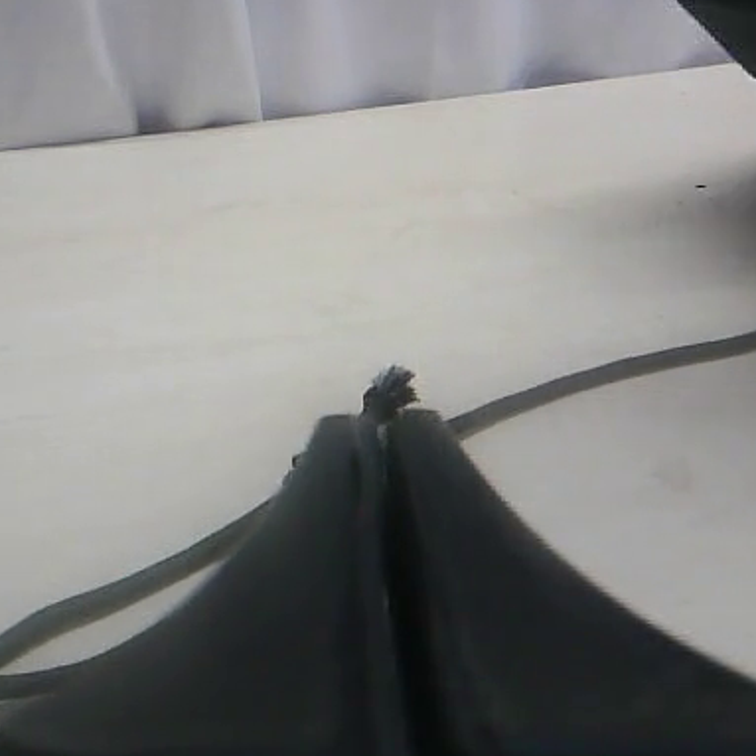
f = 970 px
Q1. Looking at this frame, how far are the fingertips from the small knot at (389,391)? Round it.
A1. 29 centimetres

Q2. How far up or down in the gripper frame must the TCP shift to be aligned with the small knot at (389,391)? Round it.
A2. down by 12 centimetres

